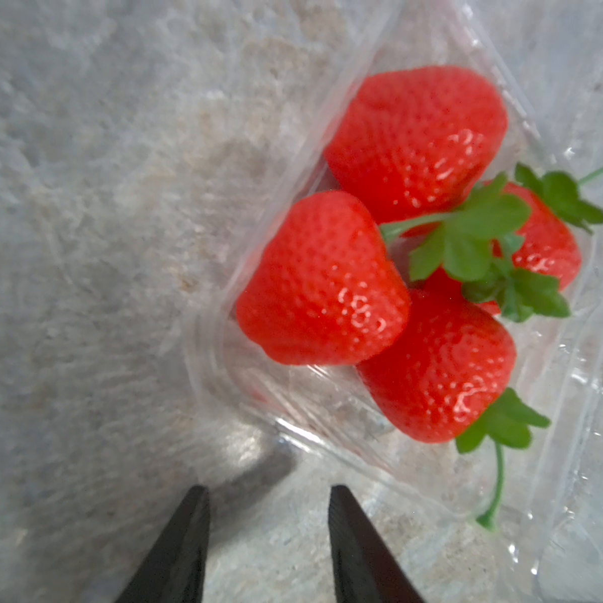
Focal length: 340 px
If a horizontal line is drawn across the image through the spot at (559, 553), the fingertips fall above it.
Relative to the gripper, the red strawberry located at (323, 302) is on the right.
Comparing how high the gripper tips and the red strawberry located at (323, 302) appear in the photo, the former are lower.
